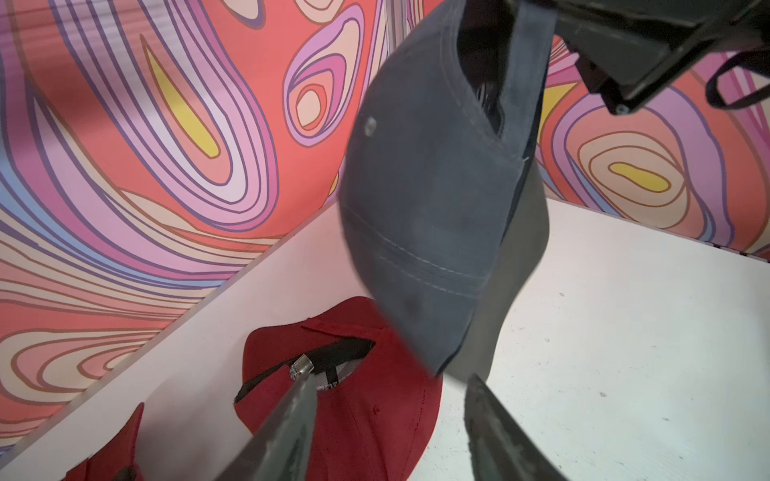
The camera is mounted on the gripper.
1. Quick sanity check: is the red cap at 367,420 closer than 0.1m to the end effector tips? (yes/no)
no
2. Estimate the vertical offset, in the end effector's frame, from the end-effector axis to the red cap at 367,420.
down 0.185m
